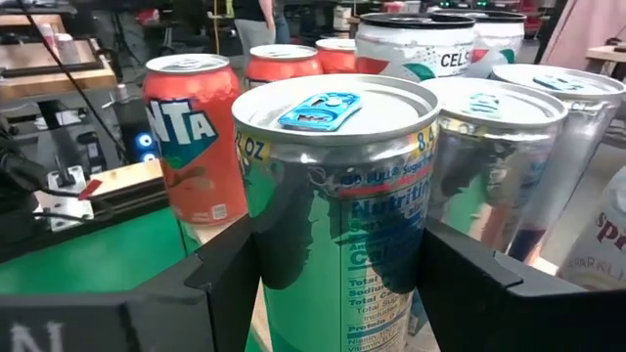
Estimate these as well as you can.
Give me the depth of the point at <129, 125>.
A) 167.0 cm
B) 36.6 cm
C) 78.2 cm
A)
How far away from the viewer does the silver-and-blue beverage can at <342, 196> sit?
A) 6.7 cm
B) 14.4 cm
A)
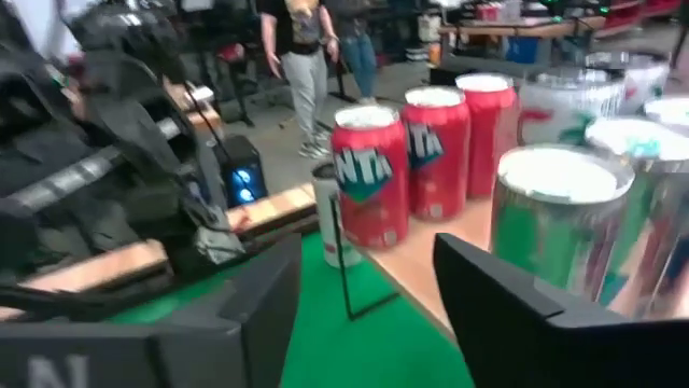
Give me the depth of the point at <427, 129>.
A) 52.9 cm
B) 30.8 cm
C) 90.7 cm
B)
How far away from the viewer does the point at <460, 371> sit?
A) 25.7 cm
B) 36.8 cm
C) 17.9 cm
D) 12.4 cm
B)
